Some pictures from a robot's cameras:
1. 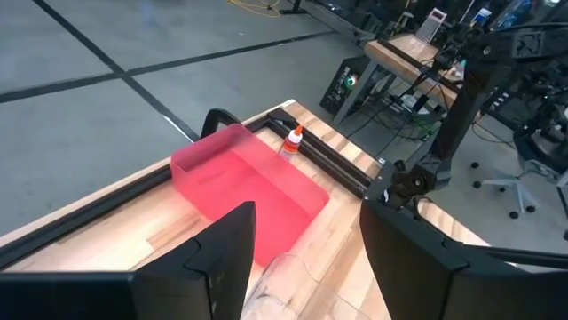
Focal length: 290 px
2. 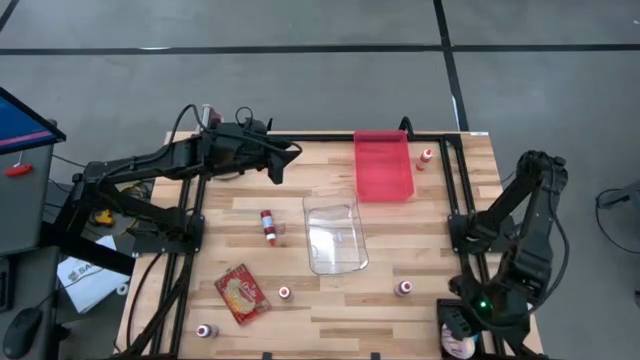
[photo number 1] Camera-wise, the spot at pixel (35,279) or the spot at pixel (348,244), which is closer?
The spot at pixel (35,279) is the nearer one.
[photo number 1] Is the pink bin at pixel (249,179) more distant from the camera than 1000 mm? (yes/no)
No
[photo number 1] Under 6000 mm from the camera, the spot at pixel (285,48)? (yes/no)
Yes
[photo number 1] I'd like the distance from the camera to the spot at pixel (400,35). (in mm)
Somewhere near 2274 mm.
